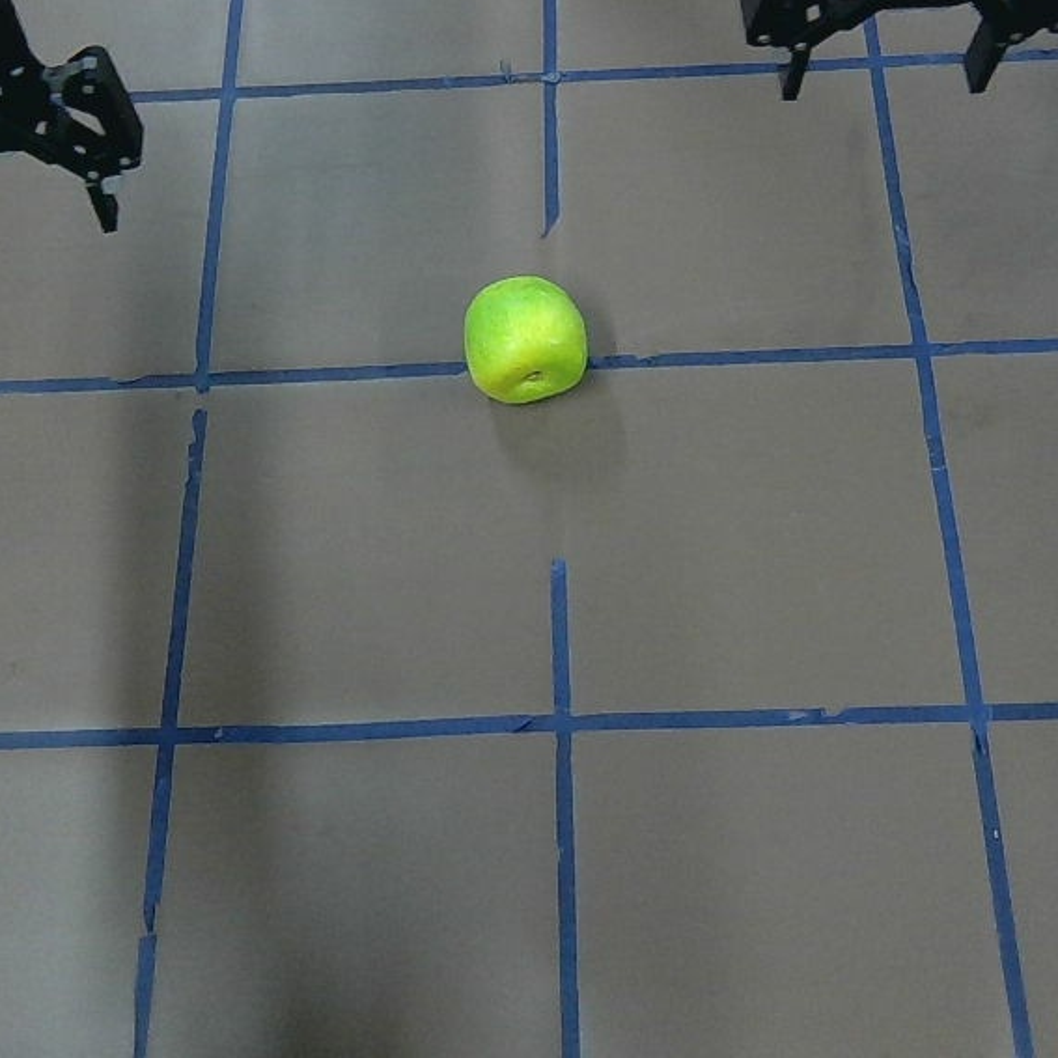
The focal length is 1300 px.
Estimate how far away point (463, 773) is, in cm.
77.4
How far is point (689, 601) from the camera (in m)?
0.810
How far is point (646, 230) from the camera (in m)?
0.921
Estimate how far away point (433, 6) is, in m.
1.018
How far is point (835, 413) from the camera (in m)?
0.860
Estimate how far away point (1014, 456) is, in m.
0.839
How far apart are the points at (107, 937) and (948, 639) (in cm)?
52.6
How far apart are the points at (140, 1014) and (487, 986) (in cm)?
19.7
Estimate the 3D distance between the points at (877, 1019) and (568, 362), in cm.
41.3
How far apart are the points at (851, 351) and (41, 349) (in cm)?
55.8
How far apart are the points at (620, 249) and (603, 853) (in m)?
0.401
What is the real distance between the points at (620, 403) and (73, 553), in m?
0.371
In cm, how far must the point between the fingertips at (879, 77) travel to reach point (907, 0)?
7.0
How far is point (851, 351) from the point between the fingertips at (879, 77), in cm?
27.1
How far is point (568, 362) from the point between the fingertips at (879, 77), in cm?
27.4
